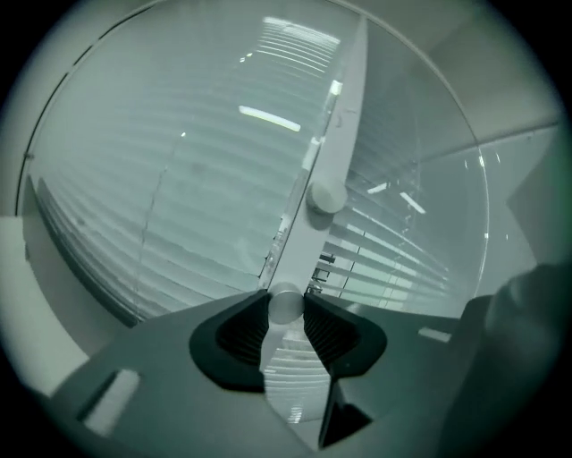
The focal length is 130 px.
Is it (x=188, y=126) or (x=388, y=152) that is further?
(x=388, y=152)

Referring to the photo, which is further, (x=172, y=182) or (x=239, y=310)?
(x=172, y=182)

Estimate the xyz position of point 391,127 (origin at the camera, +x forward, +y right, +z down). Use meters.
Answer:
(0.158, 0.174, -0.165)

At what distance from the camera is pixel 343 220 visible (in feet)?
0.47

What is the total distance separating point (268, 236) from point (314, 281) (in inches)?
2.80

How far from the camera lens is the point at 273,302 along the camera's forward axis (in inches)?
3.77

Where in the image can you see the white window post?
(344, 115)

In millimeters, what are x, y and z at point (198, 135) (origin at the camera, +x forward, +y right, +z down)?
(106, -87, -92)

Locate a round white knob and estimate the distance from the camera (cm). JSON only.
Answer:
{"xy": [286, 305], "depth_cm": 9.7}

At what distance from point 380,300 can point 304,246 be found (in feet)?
0.55

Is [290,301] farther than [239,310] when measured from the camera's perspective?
Yes

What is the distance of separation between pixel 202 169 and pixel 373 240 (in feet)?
0.68

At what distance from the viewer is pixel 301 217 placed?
0.355 feet

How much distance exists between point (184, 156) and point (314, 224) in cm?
13.9

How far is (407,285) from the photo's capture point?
0.17m

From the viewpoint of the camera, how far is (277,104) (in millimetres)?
118

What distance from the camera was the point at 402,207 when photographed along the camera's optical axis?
16.2cm

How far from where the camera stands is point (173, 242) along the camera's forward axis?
0.351 feet

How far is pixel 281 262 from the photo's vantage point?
0.348ft
